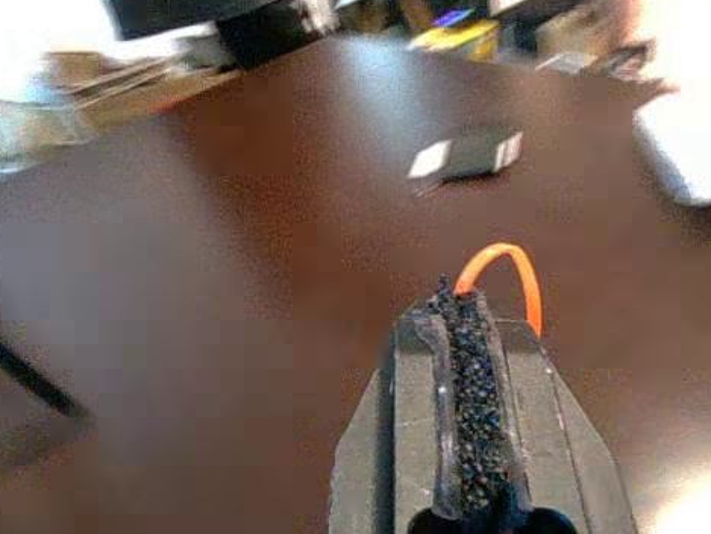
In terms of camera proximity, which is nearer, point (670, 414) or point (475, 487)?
point (475, 487)

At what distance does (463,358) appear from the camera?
87 mm

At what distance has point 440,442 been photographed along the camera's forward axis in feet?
0.244

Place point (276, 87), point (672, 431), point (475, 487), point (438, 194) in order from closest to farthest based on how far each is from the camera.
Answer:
point (475, 487), point (672, 431), point (438, 194), point (276, 87)

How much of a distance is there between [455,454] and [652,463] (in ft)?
0.629

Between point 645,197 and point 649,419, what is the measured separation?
18.1 cm

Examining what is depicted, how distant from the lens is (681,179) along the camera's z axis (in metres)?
0.354

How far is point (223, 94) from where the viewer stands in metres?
0.880

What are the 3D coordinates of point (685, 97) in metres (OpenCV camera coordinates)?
(0.245, -0.125, 0.435)

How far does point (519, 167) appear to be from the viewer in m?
0.456

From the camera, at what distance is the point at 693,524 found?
8.08 inches

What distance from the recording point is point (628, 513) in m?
0.067

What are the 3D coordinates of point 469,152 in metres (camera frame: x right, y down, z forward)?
(0.094, -0.095, 0.497)

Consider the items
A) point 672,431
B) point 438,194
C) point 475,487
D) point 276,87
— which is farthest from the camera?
point 276,87

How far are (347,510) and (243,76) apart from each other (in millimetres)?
938

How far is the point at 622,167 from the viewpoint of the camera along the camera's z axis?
0.415 meters

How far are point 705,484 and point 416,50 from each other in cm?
72.4

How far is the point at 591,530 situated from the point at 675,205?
0.344 metres

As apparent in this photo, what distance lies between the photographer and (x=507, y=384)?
81mm

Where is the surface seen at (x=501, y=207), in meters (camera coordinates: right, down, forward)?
(0.101, -0.042, 0.418)

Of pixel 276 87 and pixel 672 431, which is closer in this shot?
pixel 672 431

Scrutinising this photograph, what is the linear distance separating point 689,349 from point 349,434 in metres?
0.242

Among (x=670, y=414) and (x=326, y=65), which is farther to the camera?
(x=326, y=65)
